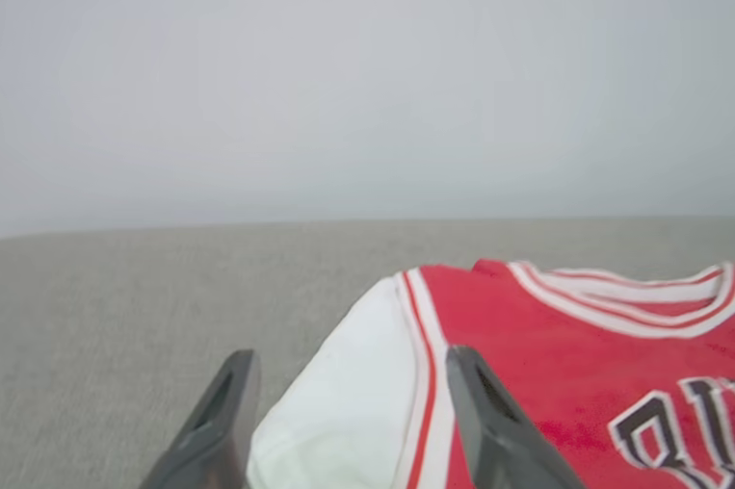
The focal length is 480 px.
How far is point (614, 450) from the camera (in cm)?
20.4
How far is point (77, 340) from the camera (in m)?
0.275
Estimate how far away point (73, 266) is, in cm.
33.6
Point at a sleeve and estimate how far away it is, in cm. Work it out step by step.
Location: (331, 432)
Edges: (281, 397), (409, 415)
Size in pixels = sqrt((409 - 281)^2 + (415 - 397)^2) = 129 px
Real size ≈ 5.9 cm
Distance = focal length * real size / size in pixels = 480 * 5.9 / 129 = 22.0 cm
